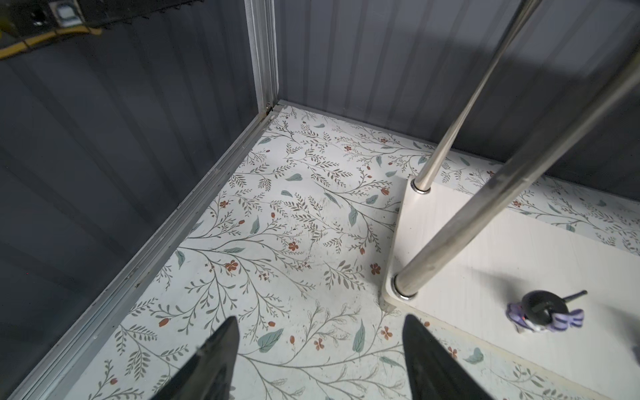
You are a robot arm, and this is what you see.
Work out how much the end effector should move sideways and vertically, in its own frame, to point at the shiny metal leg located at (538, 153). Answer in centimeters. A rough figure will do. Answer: 10 cm to the right and 6 cm up
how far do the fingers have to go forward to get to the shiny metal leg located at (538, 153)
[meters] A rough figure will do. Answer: 0.04 m
